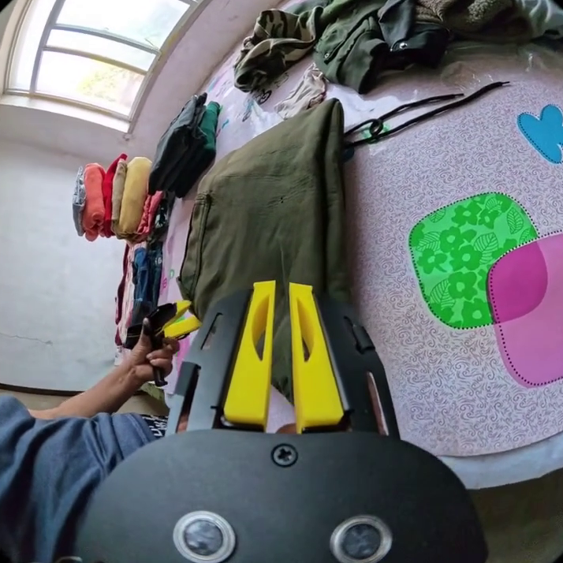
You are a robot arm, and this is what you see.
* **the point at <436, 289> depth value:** 0.21 m.
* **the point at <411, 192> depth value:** 0.25 m.
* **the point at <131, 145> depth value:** 2.12 m.
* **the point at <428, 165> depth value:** 0.23 m.
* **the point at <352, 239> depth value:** 0.30 m.
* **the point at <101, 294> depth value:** 2.01 m.
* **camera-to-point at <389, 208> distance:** 0.27 m.
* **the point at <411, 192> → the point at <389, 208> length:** 0.04 m.
